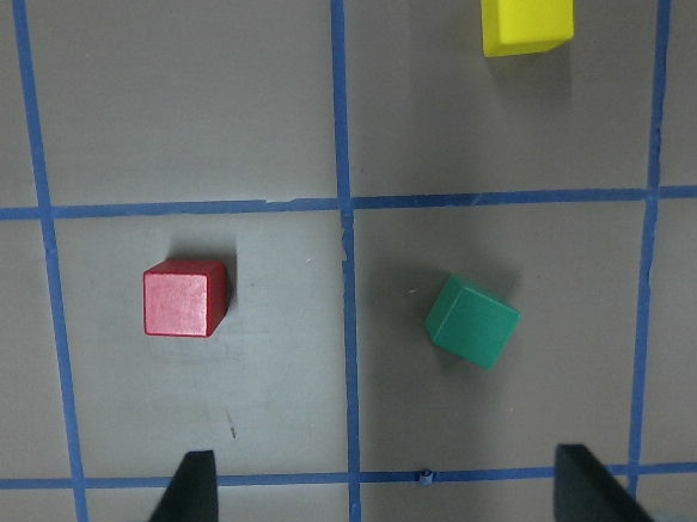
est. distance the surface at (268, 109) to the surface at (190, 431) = 278 mm
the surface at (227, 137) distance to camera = 428 mm
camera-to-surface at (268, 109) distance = 425 mm
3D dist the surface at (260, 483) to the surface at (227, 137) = 295 mm
